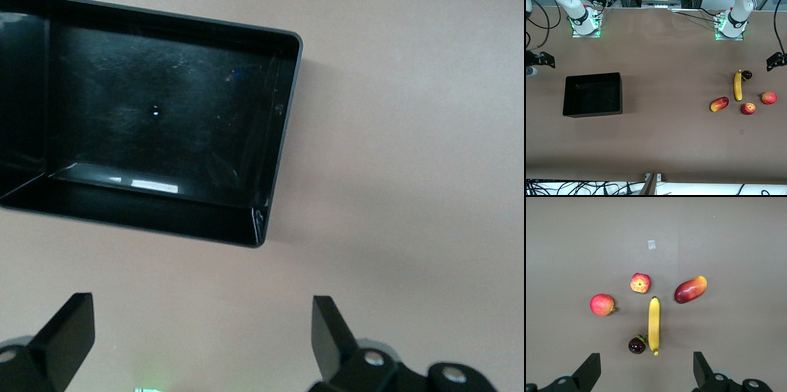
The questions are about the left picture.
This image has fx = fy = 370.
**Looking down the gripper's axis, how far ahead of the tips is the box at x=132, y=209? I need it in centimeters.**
32 cm

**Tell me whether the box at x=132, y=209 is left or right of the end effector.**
Left

